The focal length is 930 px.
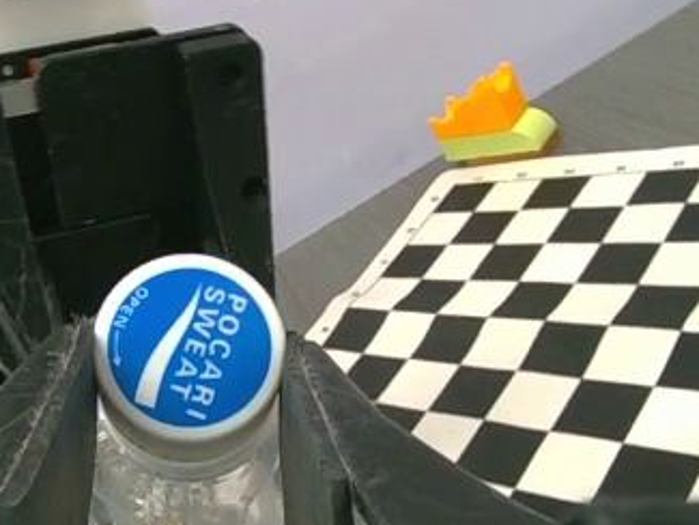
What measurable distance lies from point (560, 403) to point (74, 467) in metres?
0.386

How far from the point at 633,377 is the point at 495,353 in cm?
8.1

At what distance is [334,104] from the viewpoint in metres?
0.818

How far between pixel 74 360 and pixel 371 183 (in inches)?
28.89

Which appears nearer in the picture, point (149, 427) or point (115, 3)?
point (149, 427)

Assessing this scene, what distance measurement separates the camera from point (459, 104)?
2.309ft

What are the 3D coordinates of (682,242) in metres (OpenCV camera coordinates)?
(0.180, -0.012, 0.544)

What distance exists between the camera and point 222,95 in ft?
0.812

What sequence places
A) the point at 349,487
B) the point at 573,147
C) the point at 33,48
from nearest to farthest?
the point at 349,487, the point at 33,48, the point at 573,147

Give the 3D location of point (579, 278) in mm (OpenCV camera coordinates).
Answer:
(128, 9, 557)

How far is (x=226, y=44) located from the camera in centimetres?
24.7

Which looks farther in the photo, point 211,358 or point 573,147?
point 573,147

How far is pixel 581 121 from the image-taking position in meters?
0.717

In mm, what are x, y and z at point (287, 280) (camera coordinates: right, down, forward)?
(-50, 14, 712)

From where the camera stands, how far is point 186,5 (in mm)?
750

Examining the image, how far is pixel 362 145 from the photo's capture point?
0.839 m

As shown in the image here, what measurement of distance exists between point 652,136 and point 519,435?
273mm

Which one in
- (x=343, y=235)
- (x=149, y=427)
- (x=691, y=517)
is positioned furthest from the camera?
(x=343, y=235)

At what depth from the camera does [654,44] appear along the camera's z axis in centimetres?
76.6

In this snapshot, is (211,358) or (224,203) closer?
(211,358)

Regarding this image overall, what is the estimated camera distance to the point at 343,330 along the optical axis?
2.044ft

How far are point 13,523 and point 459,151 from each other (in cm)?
65.9

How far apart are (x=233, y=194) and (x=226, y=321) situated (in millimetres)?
118
